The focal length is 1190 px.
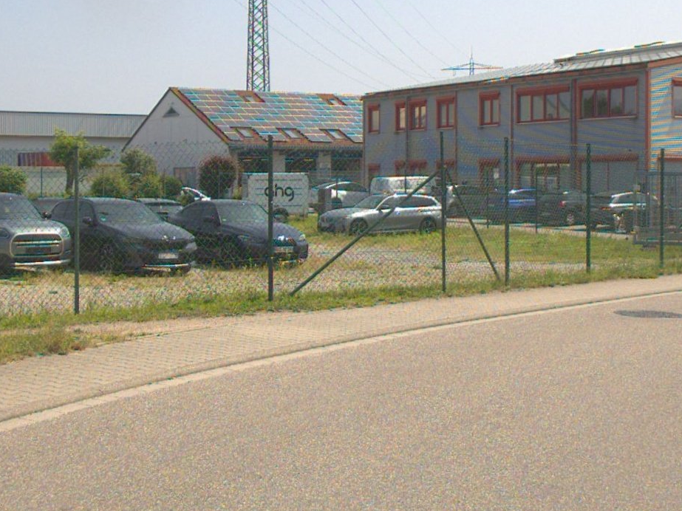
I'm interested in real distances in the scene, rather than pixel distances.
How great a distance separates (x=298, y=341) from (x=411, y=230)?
2985 centimetres

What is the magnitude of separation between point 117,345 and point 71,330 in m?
1.26

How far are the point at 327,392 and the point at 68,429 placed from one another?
2.15 m

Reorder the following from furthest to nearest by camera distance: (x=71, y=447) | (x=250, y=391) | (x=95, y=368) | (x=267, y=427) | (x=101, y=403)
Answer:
(x=95, y=368) → (x=250, y=391) → (x=101, y=403) → (x=267, y=427) → (x=71, y=447)

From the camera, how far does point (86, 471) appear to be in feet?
21.4

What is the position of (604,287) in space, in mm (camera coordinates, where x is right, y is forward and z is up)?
(3869, 17657, -450)

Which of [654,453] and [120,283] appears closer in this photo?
[654,453]

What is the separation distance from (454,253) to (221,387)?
80.0ft

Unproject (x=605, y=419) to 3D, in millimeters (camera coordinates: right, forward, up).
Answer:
(1808, 8243, -1062)

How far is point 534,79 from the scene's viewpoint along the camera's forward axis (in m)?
58.2

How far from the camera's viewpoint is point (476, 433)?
7.63m

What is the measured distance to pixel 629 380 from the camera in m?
9.85

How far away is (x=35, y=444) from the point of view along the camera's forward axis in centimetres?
706

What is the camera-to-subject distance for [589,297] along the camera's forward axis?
52.5 ft

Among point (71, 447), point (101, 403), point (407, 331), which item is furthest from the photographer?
point (407, 331)

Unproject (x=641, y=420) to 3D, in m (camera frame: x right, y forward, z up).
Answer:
(2.04, 8.20, -1.07)

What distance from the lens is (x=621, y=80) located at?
5322cm

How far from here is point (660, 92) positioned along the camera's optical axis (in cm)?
5256

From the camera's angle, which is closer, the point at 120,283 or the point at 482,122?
the point at 120,283

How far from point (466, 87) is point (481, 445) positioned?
185ft

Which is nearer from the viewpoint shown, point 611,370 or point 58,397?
point 58,397

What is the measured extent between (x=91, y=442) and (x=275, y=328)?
199 inches

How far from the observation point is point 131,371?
9495 millimetres
